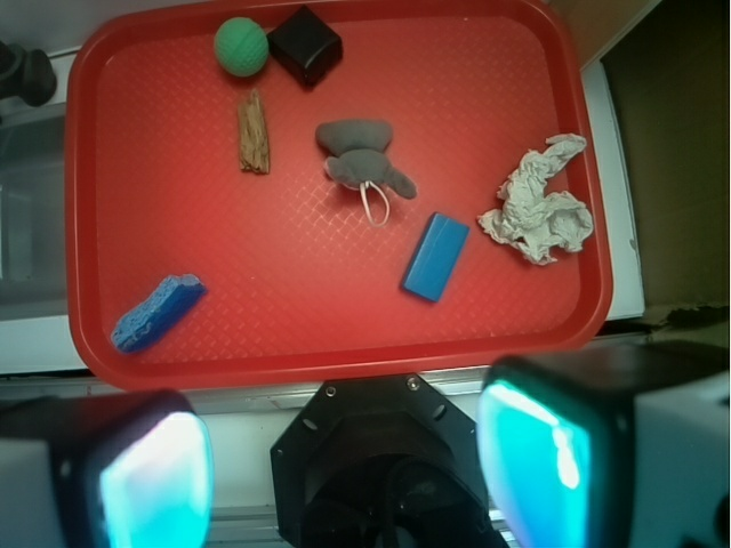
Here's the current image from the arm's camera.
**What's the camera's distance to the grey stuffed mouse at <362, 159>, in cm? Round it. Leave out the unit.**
25

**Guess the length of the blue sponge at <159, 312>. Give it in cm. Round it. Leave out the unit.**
8

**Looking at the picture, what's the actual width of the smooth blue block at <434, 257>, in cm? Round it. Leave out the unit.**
3

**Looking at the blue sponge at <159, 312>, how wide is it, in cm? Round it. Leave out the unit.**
3

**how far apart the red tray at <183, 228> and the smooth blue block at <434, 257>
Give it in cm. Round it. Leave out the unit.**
19

